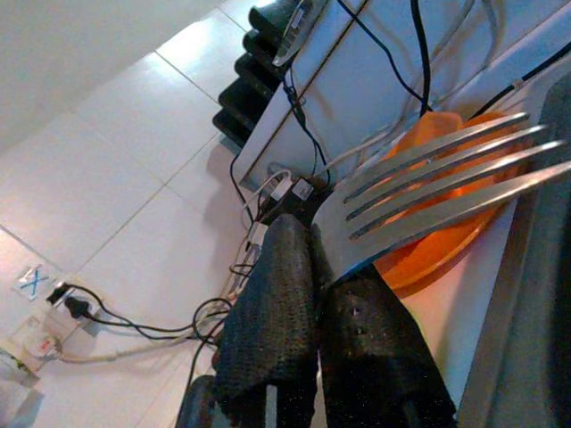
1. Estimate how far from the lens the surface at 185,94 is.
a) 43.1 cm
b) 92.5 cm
b) 92.5 cm
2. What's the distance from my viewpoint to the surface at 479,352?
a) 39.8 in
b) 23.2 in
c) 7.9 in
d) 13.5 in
c) 7.9 in
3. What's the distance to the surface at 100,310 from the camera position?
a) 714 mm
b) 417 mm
a) 714 mm
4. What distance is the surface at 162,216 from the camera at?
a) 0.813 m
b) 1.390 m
a) 0.813 m
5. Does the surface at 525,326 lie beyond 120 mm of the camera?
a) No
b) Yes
b) Yes
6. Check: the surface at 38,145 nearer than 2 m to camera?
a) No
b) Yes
b) Yes
